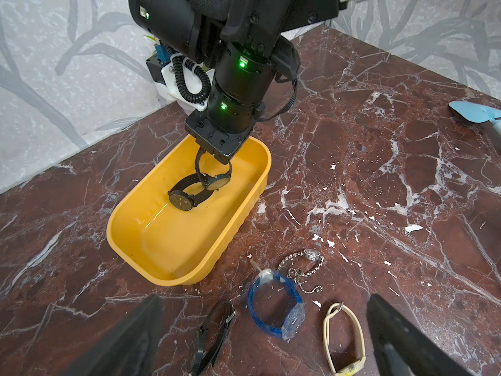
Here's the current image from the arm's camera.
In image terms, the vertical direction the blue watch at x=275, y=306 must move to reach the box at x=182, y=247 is up.
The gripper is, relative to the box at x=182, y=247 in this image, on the right.
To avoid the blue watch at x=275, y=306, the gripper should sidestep left.
